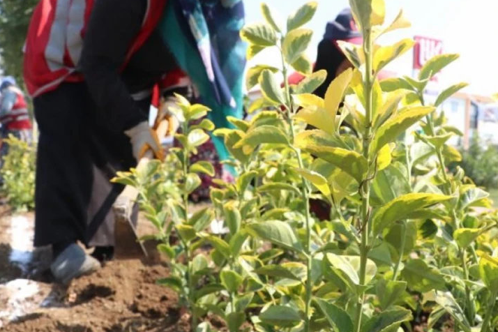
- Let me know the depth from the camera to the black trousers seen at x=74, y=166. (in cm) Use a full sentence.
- In camera coordinates, the black trousers seen at x=74, y=166 has a depth of 340.5 centimetres.
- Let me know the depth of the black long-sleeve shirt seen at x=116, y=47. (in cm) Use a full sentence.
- In camera coordinates, the black long-sleeve shirt seen at x=116, y=47 has a depth of 311.8 centimetres.
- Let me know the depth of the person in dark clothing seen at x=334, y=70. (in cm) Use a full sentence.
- In camera coordinates, the person in dark clothing seen at x=334, y=70 has a depth of 354.4 centimetres.
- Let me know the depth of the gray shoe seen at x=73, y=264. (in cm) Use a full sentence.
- In camera coordinates, the gray shoe seen at x=73, y=264 has a depth of 317.2 centimetres.
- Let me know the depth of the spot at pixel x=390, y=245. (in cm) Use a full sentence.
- In camera coordinates, the spot at pixel x=390, y=245 has a depth of 182.9 centimetres.
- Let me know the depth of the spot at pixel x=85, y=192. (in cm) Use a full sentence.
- In camera coordinates, the spot at pixel x=85, y=192 has a depth of 343.8 centimetres.
